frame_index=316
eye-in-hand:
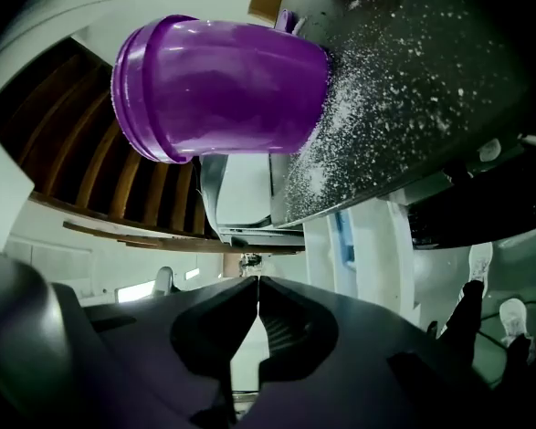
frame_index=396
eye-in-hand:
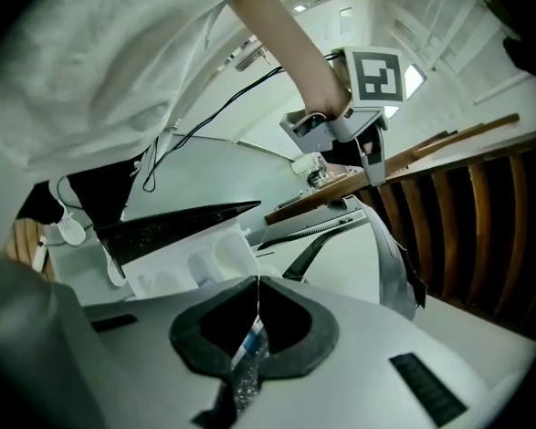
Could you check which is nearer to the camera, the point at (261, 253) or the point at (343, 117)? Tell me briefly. Going with the point at (343, 117).
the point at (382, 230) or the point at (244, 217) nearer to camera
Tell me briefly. The point at (382, 230) is the nearer one.
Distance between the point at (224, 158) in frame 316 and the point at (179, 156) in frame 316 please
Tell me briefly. Close to 12.9 inches.
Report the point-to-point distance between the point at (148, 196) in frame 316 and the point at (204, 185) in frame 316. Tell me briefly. Around 37.8 inches, point to point.
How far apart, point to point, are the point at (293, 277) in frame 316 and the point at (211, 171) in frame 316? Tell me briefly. About 89.8 inches, straight-line.
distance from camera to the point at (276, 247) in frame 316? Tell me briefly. I'd say 63.5 inches.
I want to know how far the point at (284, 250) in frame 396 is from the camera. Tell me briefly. 24.1 inches.
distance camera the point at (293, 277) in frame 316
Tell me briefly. I'd estimate 88.4 inches.
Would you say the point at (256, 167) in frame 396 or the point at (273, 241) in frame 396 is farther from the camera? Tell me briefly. The point at (256, 167) in frame 396 is farther.
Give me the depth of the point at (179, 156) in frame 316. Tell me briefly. The point at (179, 156) in frame 316 sits about 5.2 inches away.
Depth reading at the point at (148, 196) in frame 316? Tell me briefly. Its depth is about 37.9 inches.
